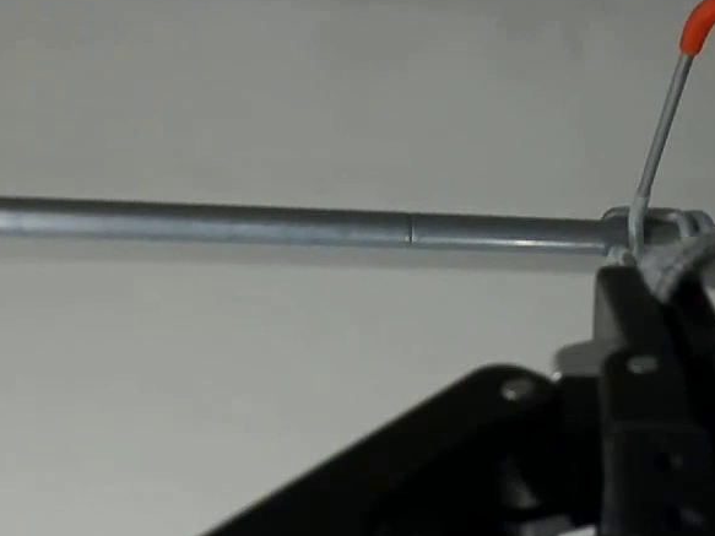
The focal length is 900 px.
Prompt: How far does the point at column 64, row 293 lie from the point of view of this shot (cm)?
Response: 81.3 cm.

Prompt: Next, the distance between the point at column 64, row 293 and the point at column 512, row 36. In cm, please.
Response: 47.6 cm.

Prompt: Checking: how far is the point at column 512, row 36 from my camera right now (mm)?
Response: 878 mm.

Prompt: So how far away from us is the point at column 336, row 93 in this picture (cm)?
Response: 85.7 cm.

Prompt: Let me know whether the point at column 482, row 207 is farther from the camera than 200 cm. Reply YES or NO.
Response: NO.

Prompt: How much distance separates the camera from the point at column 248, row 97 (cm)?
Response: 85.0 cm.

